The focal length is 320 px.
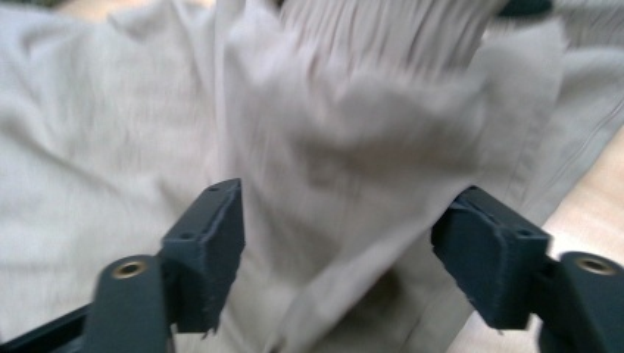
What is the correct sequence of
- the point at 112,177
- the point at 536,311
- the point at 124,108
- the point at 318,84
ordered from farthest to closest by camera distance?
the point at 124,108
the point at 112,177
the point at 318,84
the point at 536,311

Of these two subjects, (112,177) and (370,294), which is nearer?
(370,294)

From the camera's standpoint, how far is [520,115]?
6.60 inches

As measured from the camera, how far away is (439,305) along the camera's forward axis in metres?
0.126

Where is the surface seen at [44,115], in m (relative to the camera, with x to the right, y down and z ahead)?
(-0.176, -0.041, 0.210)

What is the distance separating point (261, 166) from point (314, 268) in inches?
1.80

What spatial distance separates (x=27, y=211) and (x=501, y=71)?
0.885 ft

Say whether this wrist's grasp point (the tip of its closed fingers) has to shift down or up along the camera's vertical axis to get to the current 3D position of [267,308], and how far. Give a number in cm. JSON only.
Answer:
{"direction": "down", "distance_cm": 4.6}

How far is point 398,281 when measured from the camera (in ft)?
0.443

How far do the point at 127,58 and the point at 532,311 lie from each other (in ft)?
0.894

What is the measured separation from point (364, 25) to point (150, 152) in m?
0.151

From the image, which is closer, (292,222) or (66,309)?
(292,222)

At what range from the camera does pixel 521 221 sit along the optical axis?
7.0 cm

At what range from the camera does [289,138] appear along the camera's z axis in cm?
11.0

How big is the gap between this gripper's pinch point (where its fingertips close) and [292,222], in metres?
0.023

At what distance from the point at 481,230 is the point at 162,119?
0.191 meters

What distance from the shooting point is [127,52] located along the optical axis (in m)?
0.237

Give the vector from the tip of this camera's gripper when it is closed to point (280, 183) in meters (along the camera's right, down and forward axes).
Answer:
(-0.021, -0.006, 0.010)

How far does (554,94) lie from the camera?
0.559ft

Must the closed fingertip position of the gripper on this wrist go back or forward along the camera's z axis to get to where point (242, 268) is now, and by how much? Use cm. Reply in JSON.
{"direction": "forward", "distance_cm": 3.2}

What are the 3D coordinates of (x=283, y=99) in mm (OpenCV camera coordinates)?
(-9, -25, 103)

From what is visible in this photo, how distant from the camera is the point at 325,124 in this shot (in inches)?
3.76

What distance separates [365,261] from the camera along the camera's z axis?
3.90 inches

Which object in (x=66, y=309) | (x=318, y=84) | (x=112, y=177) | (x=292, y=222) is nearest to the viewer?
(x=318, y=84)

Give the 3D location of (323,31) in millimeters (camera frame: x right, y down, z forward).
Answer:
(4, -44, 96)

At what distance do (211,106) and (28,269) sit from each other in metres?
0.128

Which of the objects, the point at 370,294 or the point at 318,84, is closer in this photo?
the point at 318,84
